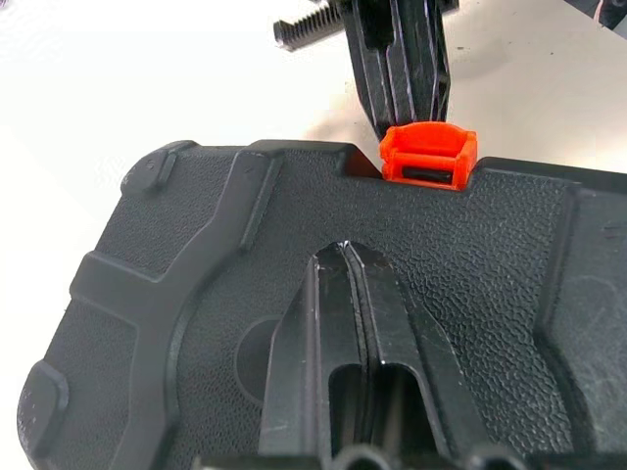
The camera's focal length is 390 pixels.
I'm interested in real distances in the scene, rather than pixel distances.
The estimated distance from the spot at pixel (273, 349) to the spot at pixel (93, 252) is twelve centimetres.
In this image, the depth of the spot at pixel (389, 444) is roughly six centimetres.
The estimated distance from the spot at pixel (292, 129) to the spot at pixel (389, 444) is fourteen centimetres.
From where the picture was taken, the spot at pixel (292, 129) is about seventeen centimetres away.
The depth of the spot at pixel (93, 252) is fifteen centimetres.
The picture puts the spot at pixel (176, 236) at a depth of thirteen centimetres.
